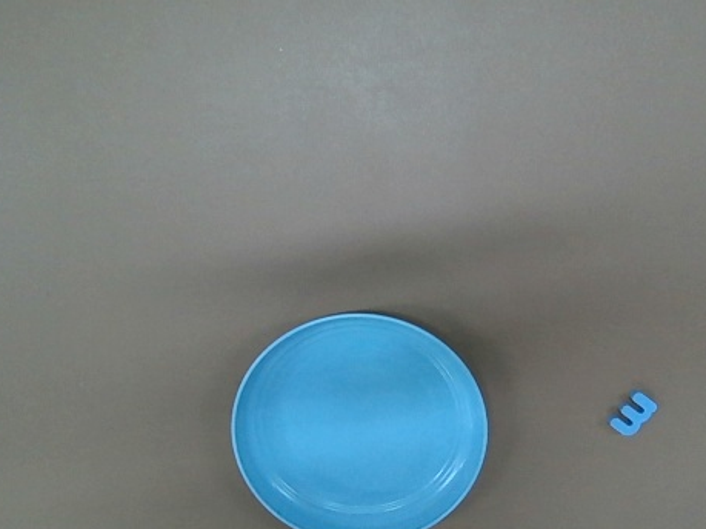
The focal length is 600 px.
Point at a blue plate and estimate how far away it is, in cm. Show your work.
Position in the image: (360, 426)
Opposite edges: (273, 343), (445, 515)
Size in the image = √((445 − 273)² + (515 − 343)²) = 243 px
Real size ≈ 19.6 cm
Distance from the camera = focal length × real size ÷ size in the image = 600 × 19.6 ÷ 243 = 48.4 cm
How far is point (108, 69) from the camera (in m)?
0.41
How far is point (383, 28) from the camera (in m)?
0.41
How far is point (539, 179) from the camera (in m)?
0.44
